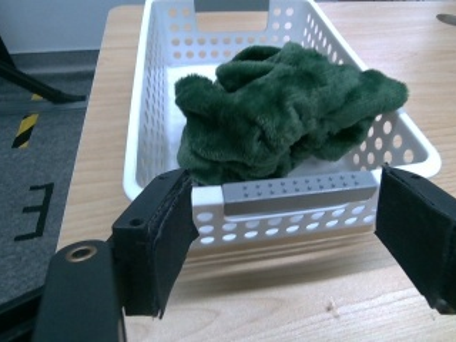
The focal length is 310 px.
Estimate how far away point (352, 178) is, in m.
0.16
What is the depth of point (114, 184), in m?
0.24
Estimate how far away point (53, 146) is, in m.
1.07
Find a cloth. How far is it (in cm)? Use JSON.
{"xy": [287, 107], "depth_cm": 17.5}
